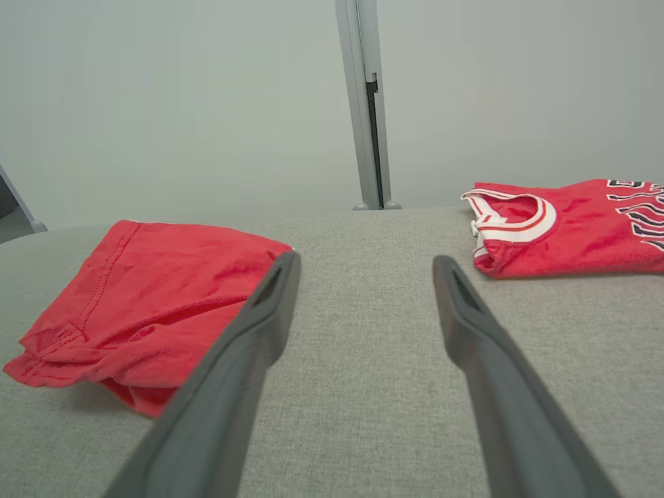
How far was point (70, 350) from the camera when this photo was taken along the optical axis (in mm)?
219

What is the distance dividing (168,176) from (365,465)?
2.711 feet

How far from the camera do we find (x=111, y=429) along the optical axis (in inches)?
8.80

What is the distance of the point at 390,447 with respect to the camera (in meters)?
0.179

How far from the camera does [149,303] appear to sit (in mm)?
249

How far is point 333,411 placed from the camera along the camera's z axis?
7.94 inches

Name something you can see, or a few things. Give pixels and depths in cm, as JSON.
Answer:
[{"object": "red jersey", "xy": [608, 228], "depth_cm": 27.0}]

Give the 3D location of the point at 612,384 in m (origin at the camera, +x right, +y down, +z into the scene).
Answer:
(0.165, 0.080, 0.180)

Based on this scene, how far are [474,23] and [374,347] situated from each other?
578 mm

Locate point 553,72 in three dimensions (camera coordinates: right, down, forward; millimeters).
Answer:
(384, -308, 540)

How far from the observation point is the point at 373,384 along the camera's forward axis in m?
0.212

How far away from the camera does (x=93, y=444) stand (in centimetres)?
21.7

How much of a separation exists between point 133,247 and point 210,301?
98 millimetres

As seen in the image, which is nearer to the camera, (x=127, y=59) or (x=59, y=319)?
(x=59, y=319)

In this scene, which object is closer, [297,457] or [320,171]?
[297,457]

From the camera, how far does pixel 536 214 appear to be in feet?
0.990

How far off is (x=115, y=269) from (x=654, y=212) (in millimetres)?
464

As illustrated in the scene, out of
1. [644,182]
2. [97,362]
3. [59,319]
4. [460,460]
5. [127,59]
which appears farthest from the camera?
[127,59]
